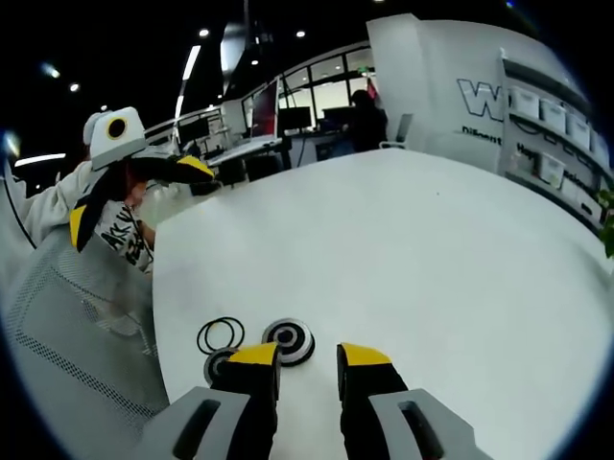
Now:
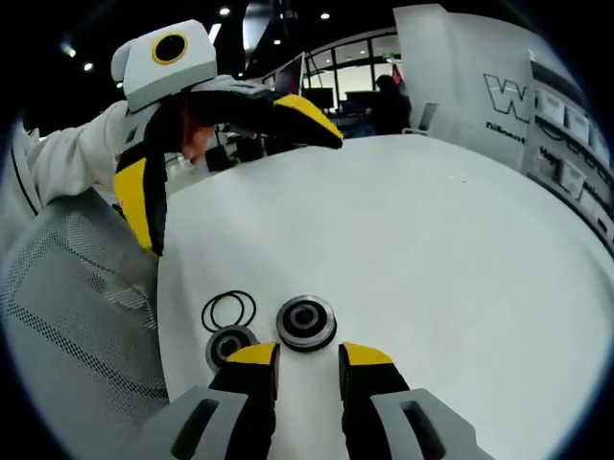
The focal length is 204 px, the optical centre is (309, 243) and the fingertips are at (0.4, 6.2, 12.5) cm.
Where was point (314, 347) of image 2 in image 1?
[295, 362]
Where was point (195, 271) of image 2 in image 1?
[187, 300]
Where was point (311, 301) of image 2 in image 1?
[291, 323]
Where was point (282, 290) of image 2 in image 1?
[267, 314]
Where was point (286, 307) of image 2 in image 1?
[270, 328]
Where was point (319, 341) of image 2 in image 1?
[299, 357]
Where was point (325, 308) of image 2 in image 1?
[303, 329]
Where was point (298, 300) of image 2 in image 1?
[280, 323]
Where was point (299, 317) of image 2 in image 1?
[281, 337]
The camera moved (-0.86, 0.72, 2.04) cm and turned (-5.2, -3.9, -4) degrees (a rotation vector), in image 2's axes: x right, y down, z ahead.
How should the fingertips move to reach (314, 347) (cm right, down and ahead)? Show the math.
Match in image 1: (295, 362)
Lens distortion: too large to triangulate
Estimated depth ≈ 13.1 cm
Right of the camera ≈ 0.3 cm
Down from the camera ≈ 7.3 cm
From the fingertips = (right, down, depth) - fingertips = (0.3, 7.3, 13.1) - (0.4, 6.2, 12.5) = (-0.1, 1.1, 0.6) cm
If I closed now, would that point be between the fingertips? maybe
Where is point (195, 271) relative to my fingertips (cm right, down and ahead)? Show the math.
Match in image 1: (187, 300)
Lens distortion: too large to triangulate
Estimated depth ≈ 21.0 cm
Right of the camera ≈ -13.4 cm
Down from the camera ≈ 3.3 cm
From the fingertips = (right, down, depth) - fingertips = (-13.4, 3.3, 21.0) - (0.4, 6.2, 12.5) = (-13.8, -2.9, 8.5) cm
If I closed now, would that point be between the fingertips? no
